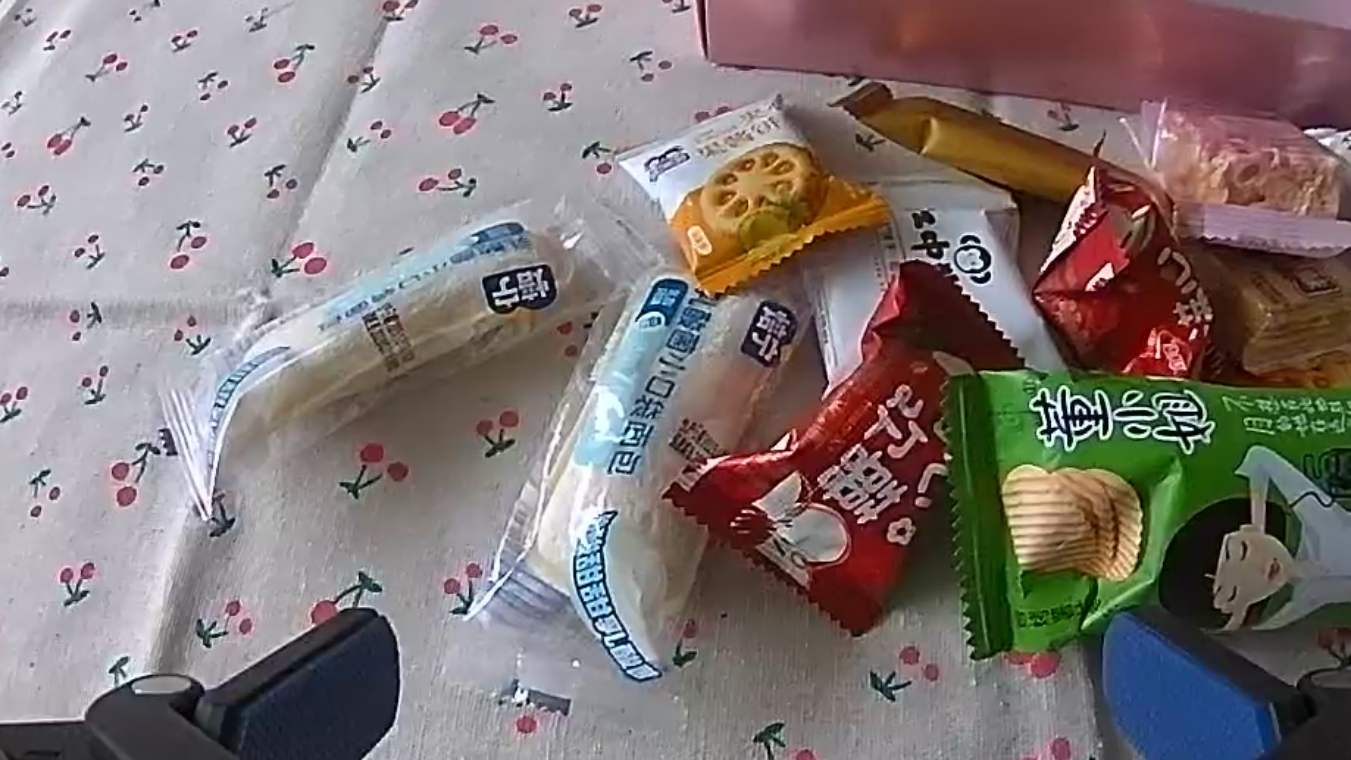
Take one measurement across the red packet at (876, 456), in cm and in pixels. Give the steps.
Actual size ≈ 6.9 cm
Endpoints: (765, 565), (999, 336)
Size in pixels = √((999 − 765)² + (565 − 336)²) = 327 px
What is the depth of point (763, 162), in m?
0.268
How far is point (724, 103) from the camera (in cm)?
31.0
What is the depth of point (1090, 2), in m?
0.279
